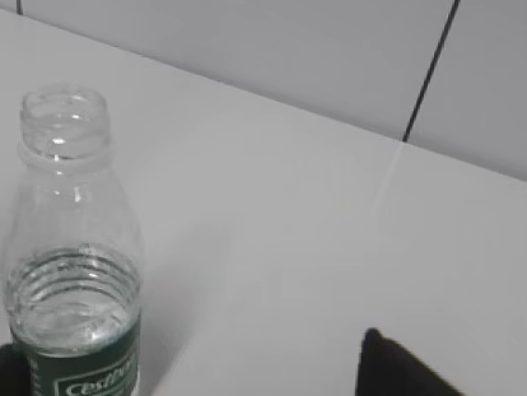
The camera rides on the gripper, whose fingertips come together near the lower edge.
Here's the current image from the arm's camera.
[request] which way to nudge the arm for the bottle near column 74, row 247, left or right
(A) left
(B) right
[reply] A
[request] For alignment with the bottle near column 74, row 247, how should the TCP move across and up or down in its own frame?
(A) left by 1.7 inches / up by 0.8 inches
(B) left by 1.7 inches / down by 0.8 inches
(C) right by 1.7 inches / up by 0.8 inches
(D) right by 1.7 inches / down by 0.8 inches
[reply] B
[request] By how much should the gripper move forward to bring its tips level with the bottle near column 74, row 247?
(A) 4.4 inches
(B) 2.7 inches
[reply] A
